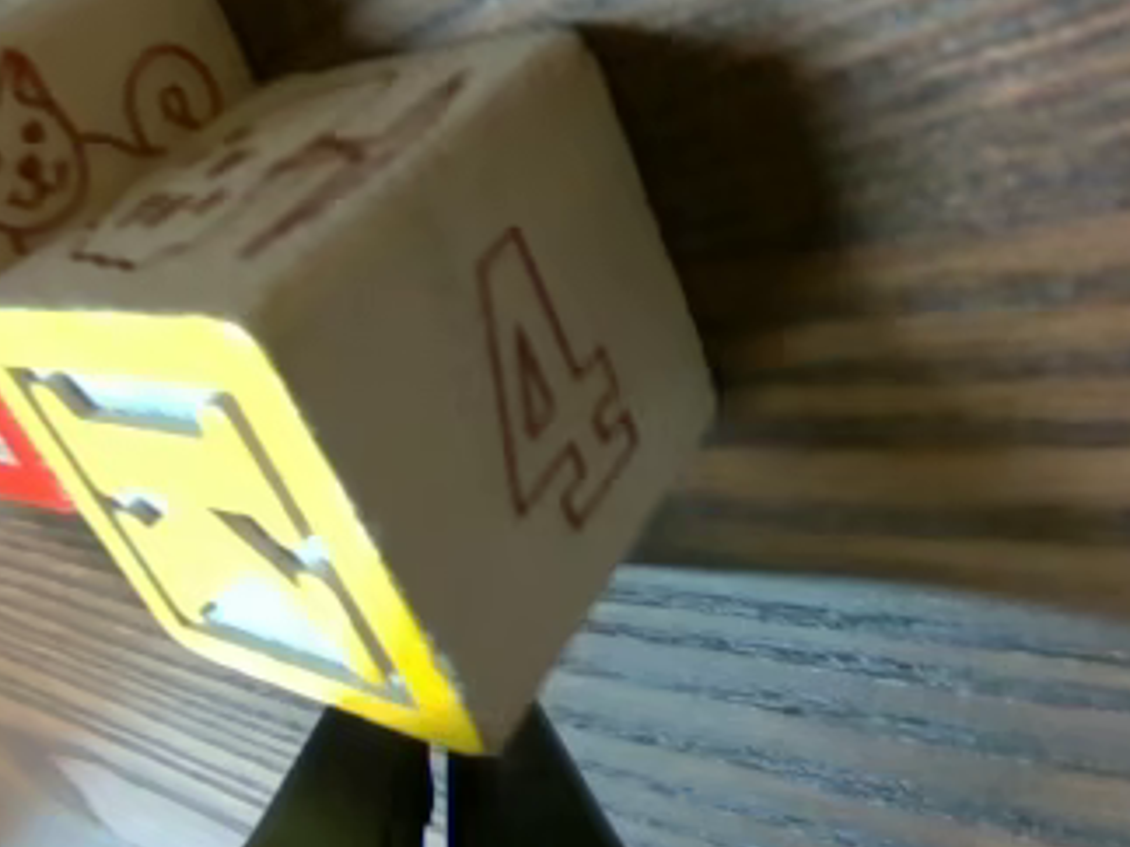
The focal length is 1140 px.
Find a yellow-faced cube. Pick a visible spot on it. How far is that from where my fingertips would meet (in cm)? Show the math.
Where the fingertips would meet: pixel (434, 683), depth ≈ 9.5 cm
Yellow-faced cube: pixel (344, 358), depth ≈ 5.3 cm
Ahead = object depth − fingertip depth = 5.3 − 9.5 = -4.2 cm
Right of the fingertips ≈ -0.4 cm
Down from the fingertips ≈ -3.1 cm
Straight-line distance = √(ahead² + right² + down²) = √((-4.2)² + (-0.4)² + (-3.1)²) = 5.2 cm
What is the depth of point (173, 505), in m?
0.06
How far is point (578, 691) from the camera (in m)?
0.11
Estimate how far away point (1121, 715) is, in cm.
7.3
